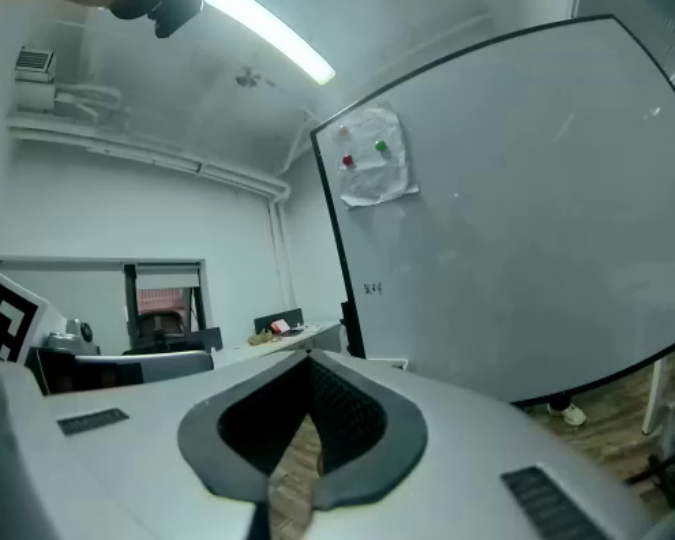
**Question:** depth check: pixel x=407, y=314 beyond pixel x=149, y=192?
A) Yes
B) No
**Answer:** B

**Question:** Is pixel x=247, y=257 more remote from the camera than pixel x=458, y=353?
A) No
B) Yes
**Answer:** B

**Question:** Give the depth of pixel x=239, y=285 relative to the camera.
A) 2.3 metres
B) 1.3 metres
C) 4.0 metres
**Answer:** A

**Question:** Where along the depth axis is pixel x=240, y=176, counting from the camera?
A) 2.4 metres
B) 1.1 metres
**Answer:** A

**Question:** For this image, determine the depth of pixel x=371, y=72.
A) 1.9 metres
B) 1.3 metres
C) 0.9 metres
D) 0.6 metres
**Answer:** A

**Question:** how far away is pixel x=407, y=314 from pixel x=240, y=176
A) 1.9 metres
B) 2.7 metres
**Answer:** B

